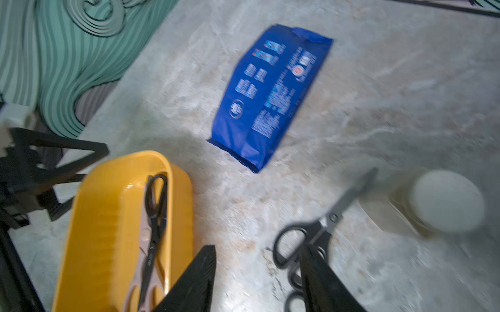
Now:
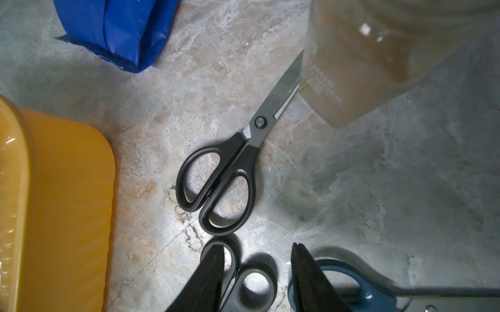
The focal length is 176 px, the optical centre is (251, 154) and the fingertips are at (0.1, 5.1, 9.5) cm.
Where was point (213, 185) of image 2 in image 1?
[298, 254]
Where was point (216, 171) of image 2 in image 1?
[302, 245]
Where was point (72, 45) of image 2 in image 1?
[212, 145]
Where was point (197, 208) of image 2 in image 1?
[284, 268]
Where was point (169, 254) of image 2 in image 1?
[258, 298]
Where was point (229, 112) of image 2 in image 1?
[310, 205]
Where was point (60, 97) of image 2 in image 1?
[196, 172]
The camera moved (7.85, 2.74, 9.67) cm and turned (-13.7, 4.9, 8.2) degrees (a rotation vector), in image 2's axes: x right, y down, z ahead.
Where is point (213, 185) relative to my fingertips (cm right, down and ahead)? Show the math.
In image 1: (298, 254)
Lens distortion: small
With the camera's turn undone = (298, 254) rotated by (13.7, -4.9, -8.2) degrees = (288, 197)
Disparity in x = 288 - 213 = 75 px
Pixels from centre = 288 - 251 = 37 px
Depth = (focal length * move right - pixels from centre * move ahead) / disparity = (176 * 7.85 - 37 * 9.67) / 75 = (1381.6 - 357.79) / 75 = 1023.81 / 75 = 13.7 cm
Right of the camera: about -3.0 cm
Down from the camera: about 2.2 cm
Offset = (right, down, depth) - fingertips = (-3.0, 2.2, 13.7) - (0.1, 5.1, 9.5) = (-3.1, -2.9, 4.2) cm
If I closed now, would that point be between the fingertips? no
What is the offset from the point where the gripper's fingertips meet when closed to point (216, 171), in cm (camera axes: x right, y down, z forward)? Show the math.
In image 1: (302, 245)
Lens distortion: small
With the camera's turn undone = (302, 245) rotated by (13.7, -4.9, -8.2) degrees = (291, 189)
Disparity in x = 291 - 216 = 75 px
Pixels from centre = 291 - 251 = 40 px
Depth = (focal length * move right - pixels from centre * move ahead) / disparity = (176 * 7.85 - 40 * 9.67) / 75 = (1381.6 - 386.8) / 75 = 994.8 / 75 = 13.3 cm
Right of the camera = (x - centre x) * depth / focal length = (216 - 251) * 13.3 / 176 = -2.6 cm
Down from the camera = (y - centre y) * depth / focal length = (171 - 154) * 13.3 / 176 = 1.3 cm
Offset = (right, down, depth) - fingertips = (-2.6, 1.3, 13.3) - (0.1, 5.1, 9.5) = (-2.7, -3.8, 3.8) cm
If I closed now, would that point be between the fingertips? no
